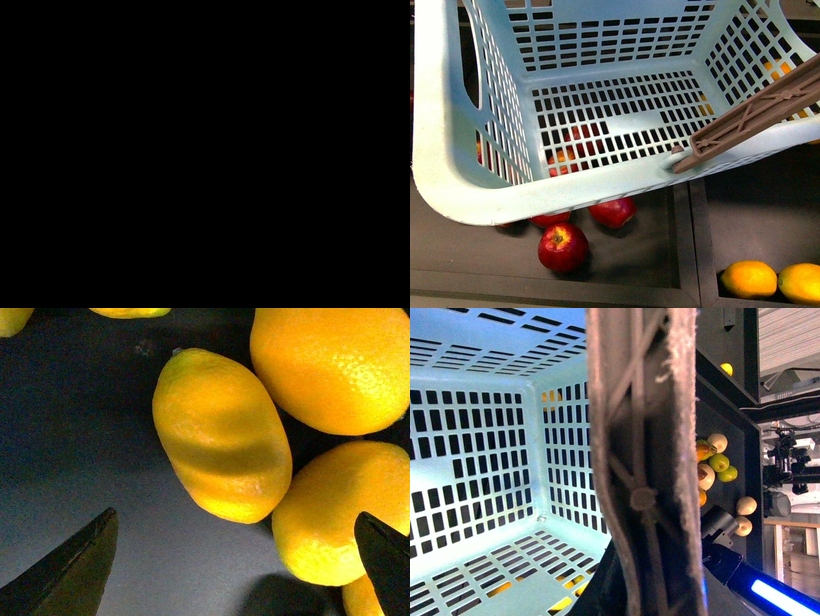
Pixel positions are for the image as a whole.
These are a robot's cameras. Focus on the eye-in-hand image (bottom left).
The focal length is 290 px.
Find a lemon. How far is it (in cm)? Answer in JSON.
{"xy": [223, 433], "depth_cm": 11.3}
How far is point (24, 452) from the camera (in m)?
0.150
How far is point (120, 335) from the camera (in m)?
0.154
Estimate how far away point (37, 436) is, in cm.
15.1
